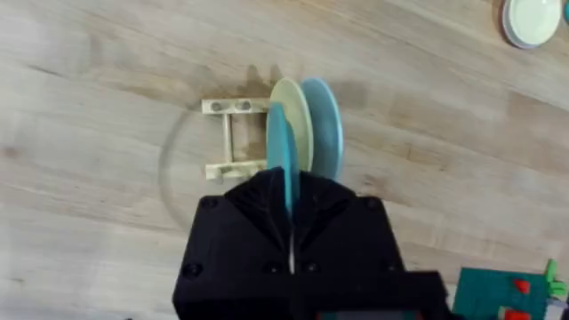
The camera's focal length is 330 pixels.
Is it the spot at (16, 204) or the light blue plate at (326, 124) that's closer to the camera?
The light blue plate at (326, 124)
Is it the spot at (307, 114) or the spot at (149, 278) that's closer to the camera?
The spot at (307, 114)
Is it the dish rack at (233, 140) or the spot at (529, 192) that's closer to the camera?
The dish rack at (233, 140)
